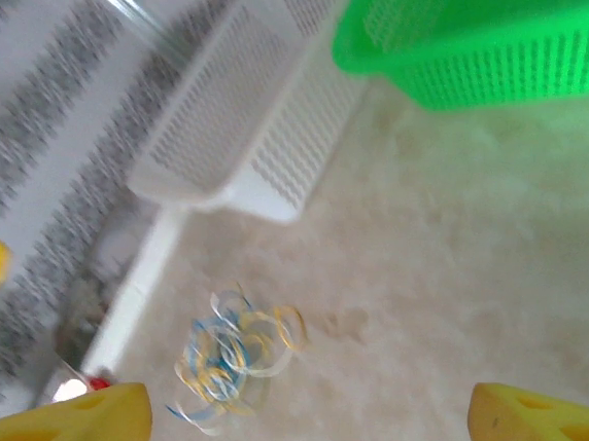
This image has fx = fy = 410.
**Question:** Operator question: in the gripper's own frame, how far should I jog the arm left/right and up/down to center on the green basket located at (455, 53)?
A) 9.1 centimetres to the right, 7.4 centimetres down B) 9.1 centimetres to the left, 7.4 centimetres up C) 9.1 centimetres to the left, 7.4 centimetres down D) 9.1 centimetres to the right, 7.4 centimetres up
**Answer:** D

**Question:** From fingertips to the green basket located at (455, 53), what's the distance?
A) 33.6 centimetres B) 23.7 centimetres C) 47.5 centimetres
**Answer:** B

